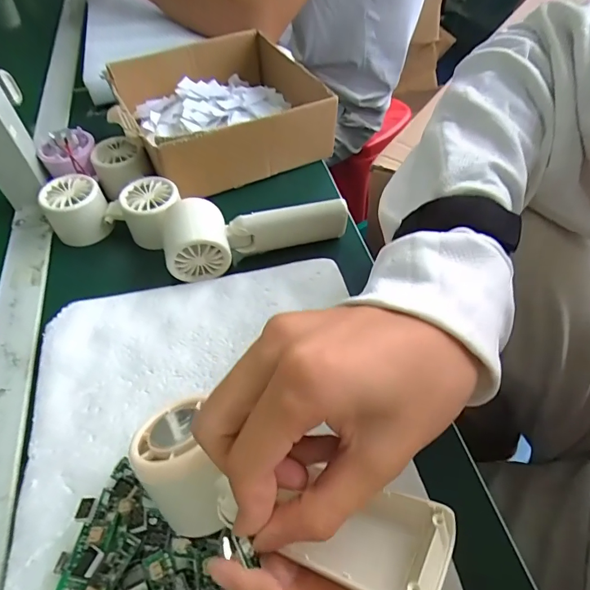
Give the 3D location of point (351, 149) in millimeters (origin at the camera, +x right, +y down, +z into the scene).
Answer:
(127, -327, 941)

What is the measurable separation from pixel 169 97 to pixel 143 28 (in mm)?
226

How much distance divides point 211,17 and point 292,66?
0.787 feet

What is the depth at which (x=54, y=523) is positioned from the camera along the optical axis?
0.250 metres

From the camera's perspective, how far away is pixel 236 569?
16.0 centimetres

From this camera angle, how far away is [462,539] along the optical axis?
41.6 centimetres

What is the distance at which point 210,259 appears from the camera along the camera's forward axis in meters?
0.361

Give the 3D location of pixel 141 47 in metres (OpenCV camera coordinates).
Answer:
(-0.227, -0.367, 0.627)

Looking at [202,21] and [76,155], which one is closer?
[76,155]

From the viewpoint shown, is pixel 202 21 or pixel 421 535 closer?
pixel 421 535

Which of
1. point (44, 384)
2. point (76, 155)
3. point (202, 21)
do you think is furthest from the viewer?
point (202, 21)

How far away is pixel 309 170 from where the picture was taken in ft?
1.595

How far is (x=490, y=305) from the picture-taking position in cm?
18.3

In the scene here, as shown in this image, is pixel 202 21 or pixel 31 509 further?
pixel 202 21

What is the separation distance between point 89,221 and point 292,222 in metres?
0.196

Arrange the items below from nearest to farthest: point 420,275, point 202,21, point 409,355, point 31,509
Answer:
1. point 409,355
2. point 420,275
3. point 31,509
4. point 202,21

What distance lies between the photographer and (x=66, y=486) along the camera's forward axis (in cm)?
26.5

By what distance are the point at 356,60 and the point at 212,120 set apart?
436 mm

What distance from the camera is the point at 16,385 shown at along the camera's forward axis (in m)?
0.321

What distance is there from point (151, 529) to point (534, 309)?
0.949ft

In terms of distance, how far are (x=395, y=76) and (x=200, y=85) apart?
0.504 metres

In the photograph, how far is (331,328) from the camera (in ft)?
0.524

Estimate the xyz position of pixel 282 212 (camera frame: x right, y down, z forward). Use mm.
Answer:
(-11, -73, 370)
